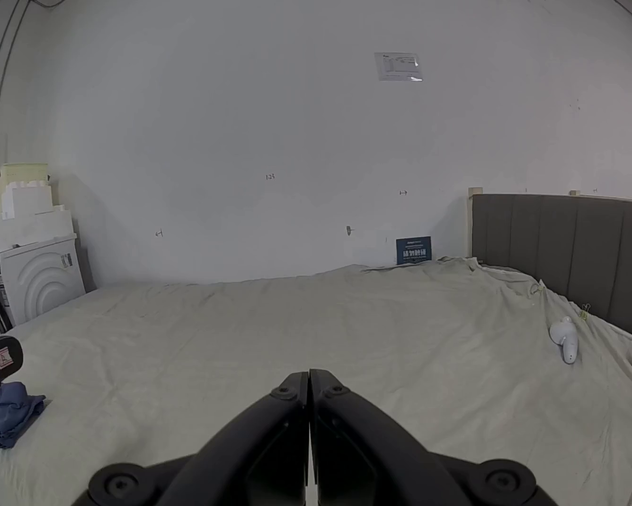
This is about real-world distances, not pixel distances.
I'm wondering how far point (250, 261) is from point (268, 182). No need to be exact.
~38 cm
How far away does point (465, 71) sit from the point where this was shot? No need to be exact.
~104 cm
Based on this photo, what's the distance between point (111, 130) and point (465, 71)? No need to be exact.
~196 cm
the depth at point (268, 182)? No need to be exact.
~120 cm
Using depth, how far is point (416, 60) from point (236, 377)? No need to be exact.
~147 cm
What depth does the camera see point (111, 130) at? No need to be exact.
~116 cm
